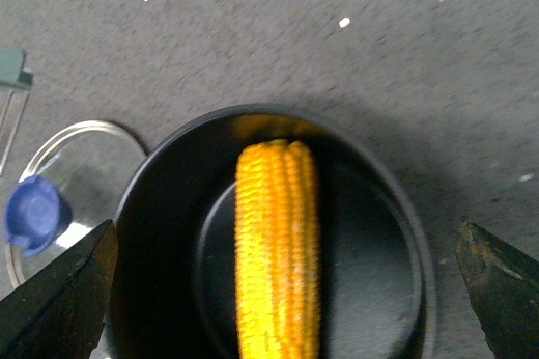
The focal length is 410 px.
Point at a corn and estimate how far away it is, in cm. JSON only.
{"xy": [278, 309], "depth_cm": 22.5}
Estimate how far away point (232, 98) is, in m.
0.32
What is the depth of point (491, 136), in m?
0.24
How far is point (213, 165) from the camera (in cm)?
27.5
